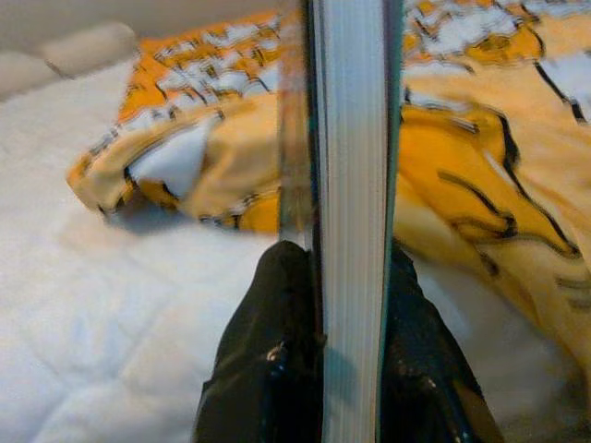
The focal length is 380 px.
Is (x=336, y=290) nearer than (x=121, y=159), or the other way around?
(x=336, y=290)

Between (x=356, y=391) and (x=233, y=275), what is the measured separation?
0.287 meters

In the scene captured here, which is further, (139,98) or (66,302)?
(139,98)

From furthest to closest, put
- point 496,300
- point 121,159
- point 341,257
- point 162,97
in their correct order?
1. point 162,97
2. point 121,159
3. point 496,300
4. point 341,257

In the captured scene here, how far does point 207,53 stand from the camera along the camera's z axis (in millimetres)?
966

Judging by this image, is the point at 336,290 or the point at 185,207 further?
the point at 185,207

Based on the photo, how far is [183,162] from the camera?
14.56 inches

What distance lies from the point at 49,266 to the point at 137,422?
0.198 metres

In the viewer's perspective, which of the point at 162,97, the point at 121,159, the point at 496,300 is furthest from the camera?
the point at 162,97

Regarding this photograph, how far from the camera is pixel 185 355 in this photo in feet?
1.024

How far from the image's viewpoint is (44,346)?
1.063ft

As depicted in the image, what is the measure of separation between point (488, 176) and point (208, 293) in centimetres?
25.8

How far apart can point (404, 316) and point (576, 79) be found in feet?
1.686

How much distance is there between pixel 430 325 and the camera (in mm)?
64

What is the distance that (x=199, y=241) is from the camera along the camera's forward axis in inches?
14.93

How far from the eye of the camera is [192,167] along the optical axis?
0.370m

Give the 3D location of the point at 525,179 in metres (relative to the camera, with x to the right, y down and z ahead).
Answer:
(0.194, -0.032, 0.312)

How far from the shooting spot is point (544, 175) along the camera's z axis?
0.315 meters

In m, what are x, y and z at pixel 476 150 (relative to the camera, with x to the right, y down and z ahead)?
(0.152, -0.056, 0.313)

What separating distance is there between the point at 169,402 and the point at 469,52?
67.0 centimetres

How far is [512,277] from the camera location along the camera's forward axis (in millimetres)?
279

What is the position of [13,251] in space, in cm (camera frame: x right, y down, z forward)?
(-32.8, 3.9, 43.0)

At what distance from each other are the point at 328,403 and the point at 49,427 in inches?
13.42
